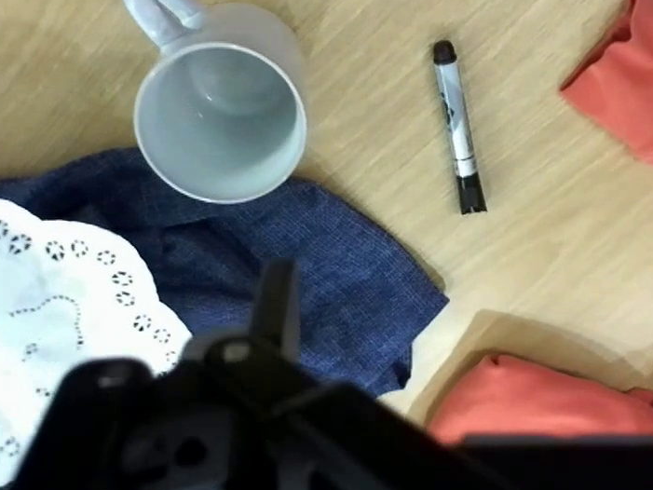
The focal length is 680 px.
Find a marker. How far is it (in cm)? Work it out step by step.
Position in the image: (471, 201)
Edge pixels: (442, 40), (473, 211)
Size in pixels = √((473 − 442)² + (211 − 40)²) = 174 px
Actual size ≈ 12.8 cm
Distance = focal length × actual size ÷ size in pixels = 680 × 12.8 ÷ 174 = 50.0 cm
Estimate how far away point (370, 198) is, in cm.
51.7
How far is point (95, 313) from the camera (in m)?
0.446
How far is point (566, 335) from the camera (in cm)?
58.6
